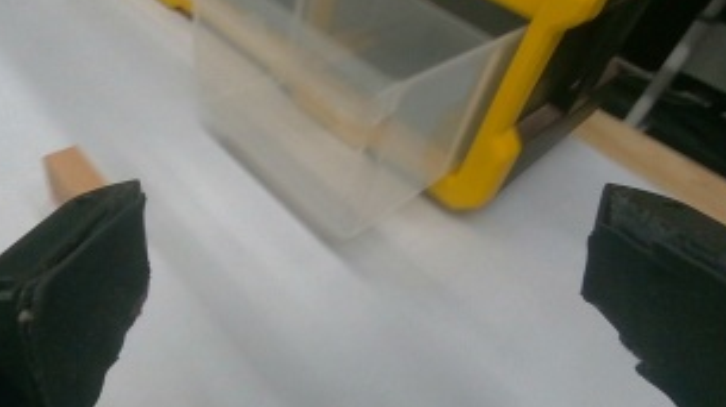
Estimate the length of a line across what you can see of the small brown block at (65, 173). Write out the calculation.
Real span: about 2.0 cm
Edges: (47, 181), (89, 164)
Span in pixels = sqrt((89 - 47)^2 + (181 - 164)^2) = 45 px
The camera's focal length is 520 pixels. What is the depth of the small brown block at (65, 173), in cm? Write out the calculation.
Depth = focal length * real span / span in pixels = 520 * 2.0 / 45 = 23.1 cm
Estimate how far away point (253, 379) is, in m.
0.189
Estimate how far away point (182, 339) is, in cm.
19.5
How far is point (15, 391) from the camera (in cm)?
6.0
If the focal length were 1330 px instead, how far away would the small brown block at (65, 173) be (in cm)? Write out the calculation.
Depth = focal length * real span / span in pixels = 1330 * 2.0 / 45 = 59.1 cm
